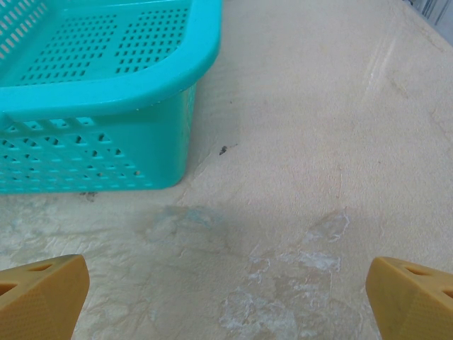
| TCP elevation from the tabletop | 2.3 in |
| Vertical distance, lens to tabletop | 6.1 in |
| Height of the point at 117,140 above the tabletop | 2.7 in |
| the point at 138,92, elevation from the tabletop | 4.1 in |
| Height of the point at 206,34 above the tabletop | 4.2 in |
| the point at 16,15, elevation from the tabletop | 1.3 in |
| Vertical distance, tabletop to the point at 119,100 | 4.1 in |
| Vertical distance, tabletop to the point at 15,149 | 2.6 in |
